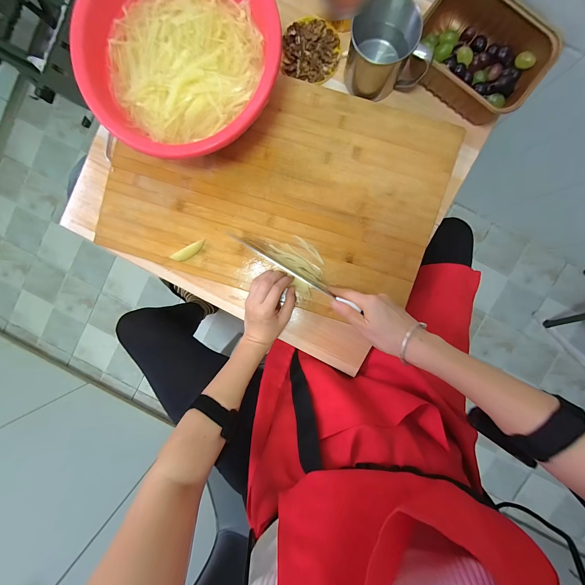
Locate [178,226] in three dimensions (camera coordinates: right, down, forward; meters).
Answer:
(-0.194, -0.113, 0.439)

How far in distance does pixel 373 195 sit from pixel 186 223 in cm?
31.7

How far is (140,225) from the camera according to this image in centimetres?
44.1

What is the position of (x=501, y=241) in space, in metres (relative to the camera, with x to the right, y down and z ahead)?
(0.757, -0.186, 0.935)

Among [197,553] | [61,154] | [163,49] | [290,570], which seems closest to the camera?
[290,570]

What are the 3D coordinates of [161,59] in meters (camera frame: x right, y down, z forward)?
(-0.186, -0.330, 0.366)

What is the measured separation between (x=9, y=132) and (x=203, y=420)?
1.65 metres

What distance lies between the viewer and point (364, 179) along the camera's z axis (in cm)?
42.0

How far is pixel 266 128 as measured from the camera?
1.384 ft

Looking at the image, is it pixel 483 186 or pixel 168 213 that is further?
pixel 483 186

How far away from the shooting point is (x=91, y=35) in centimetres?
35.0

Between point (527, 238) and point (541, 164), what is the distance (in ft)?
0.83

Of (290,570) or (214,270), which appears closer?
(290,570)

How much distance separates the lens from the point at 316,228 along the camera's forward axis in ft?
1.40

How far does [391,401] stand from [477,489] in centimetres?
18.1

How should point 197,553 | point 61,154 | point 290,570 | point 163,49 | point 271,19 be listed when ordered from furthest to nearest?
point 61,154 → point 197,553 → point 163,49 → point 271,19 → point 290,570

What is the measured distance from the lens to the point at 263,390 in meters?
0.47

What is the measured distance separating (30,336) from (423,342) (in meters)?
1.60

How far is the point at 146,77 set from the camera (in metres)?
0.37

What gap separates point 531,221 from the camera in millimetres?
867

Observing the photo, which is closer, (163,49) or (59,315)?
(163,49)

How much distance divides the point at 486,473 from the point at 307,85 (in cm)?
154.4

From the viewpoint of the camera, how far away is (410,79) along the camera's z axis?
1.339 ft
